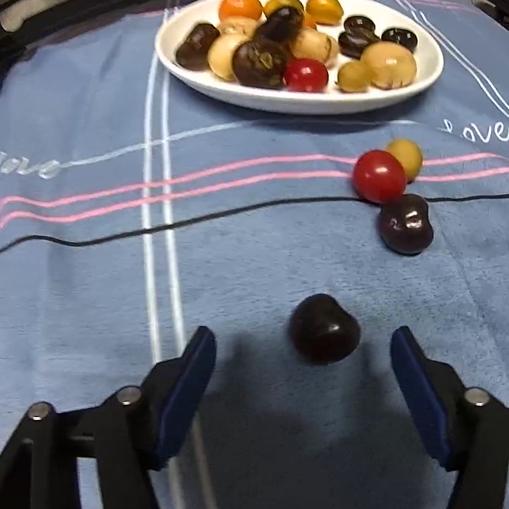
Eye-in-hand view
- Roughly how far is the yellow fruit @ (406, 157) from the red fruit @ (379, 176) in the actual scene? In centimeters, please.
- 2.9 centimeters
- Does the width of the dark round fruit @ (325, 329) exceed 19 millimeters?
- Yes
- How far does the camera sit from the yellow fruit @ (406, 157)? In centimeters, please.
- 19.1 centimeters
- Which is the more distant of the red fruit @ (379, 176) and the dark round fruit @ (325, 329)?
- The red fruit
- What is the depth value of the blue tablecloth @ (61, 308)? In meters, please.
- 0.140 meters
